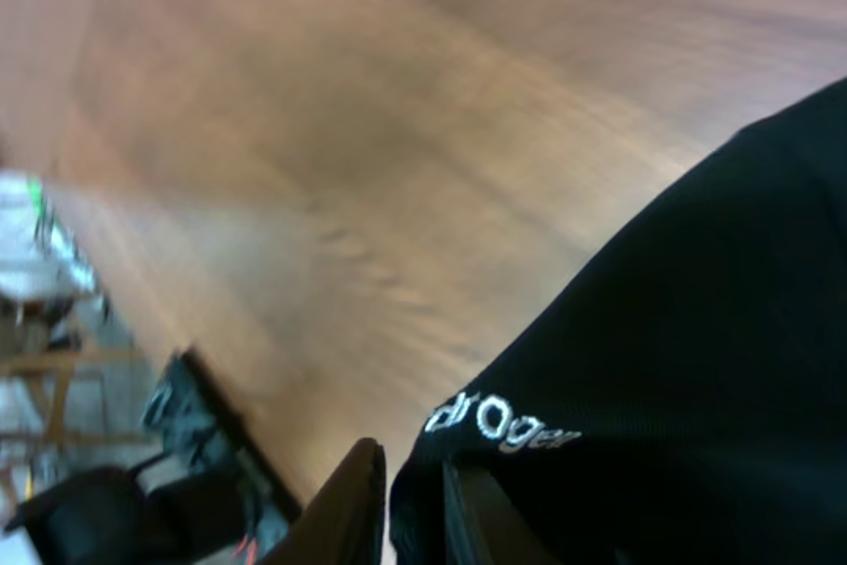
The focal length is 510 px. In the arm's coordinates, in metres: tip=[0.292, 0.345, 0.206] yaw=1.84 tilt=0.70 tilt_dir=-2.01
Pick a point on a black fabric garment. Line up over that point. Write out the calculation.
Black fabric garment: at (792, 266)
Where the gripper would land: (623, 347)
Gap right in the image: about 0.073 m
Gap up in the image: about 0.043 m
Image right, in the arm's axes = (cos(yaw), sin(yaw)) = (cos(1.84), sin(1.84)) = (-0.266, 0.964)
Image up, in the arm's axes = (-sin(yaw), cos(yaw)) = (-0.964, -0.266)
Move = gap right * image right + gap up * image up = 0.073 * (-0.266, 0.964) + 0.043 * (-0.964, -0.266) = (-0.061, 0.059) m
Goal = tip + move = (0.292, 0.345) + (-0.061, 0.059) = (0.231, 0.404) m
Length of the move = sqrt((-0.061)^2 + 0.059^2) = 0.085 m
Lined up before moving (within 0.02 m)? 0.085 >= 0.02, so no
